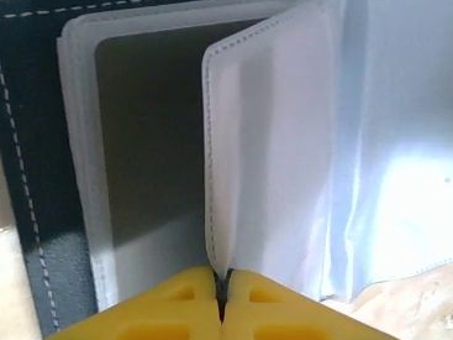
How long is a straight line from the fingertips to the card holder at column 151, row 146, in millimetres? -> Close to 34 mm.
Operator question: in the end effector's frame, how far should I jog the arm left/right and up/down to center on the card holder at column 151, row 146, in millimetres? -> Shift 15 mm to the left and 21 mm up.
